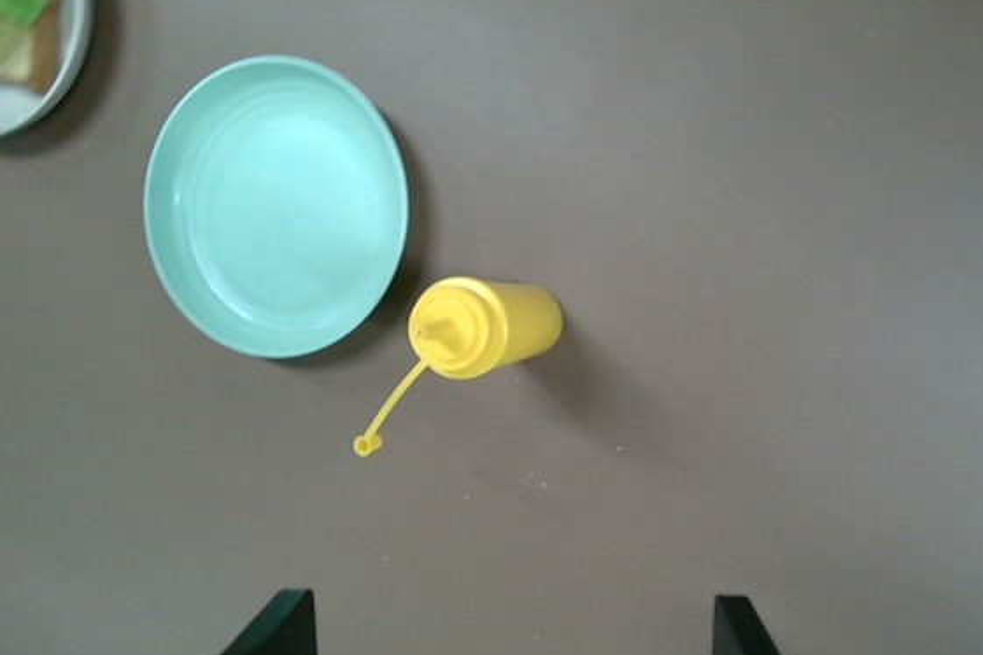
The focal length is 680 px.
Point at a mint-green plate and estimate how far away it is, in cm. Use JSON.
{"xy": [274, 188], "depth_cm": 47.1}
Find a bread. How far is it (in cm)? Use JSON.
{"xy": [28, 65], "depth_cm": 48.7}
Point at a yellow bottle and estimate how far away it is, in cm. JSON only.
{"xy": [473, 324], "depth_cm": 30.3}
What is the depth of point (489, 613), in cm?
47.3
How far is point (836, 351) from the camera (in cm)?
40.9
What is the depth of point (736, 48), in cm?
40.5
